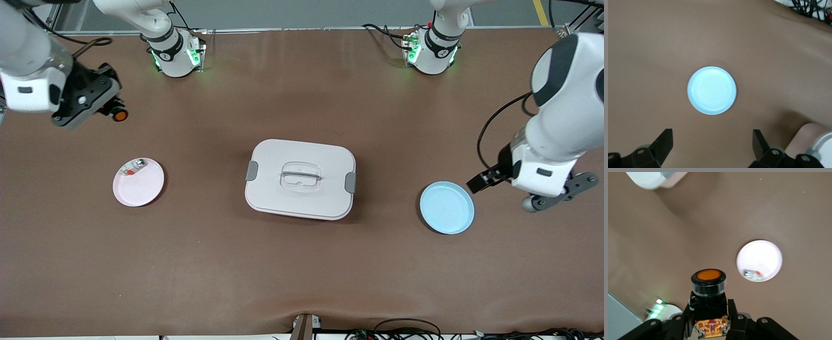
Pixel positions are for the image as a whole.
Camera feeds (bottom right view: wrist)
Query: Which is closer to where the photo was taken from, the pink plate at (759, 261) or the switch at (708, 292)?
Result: the switch
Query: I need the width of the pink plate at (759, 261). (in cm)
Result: 19.2 cm
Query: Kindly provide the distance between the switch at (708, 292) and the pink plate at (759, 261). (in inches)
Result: 19.5 in
